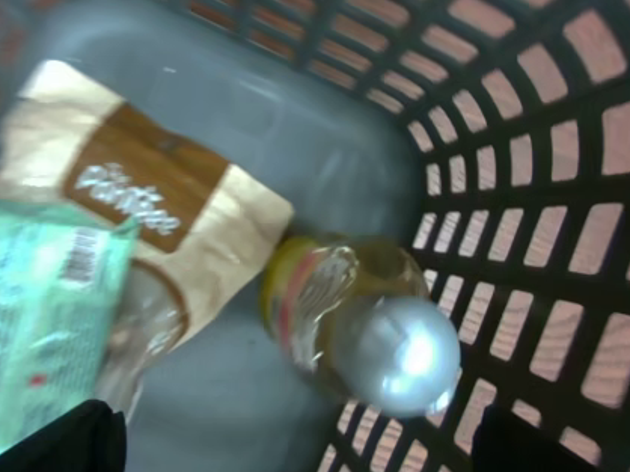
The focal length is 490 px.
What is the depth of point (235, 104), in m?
0.287
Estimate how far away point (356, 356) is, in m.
0.130
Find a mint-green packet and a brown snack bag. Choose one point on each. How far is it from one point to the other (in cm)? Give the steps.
Mint-green packet: at (32, 270), depth ≈ 22.7 cm
Brown snack bag: at (88, 156), depth ≈ 25.7 cm
Difference across the image ≈ 6.1 cm
Depth difference = 25.7 - 22.7 = 3.0 cm
Straight-line distance = √(difference across the image² + depth difference²) = √(6.1² + 3.0²) = 6.8 cm
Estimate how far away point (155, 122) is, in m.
0.279
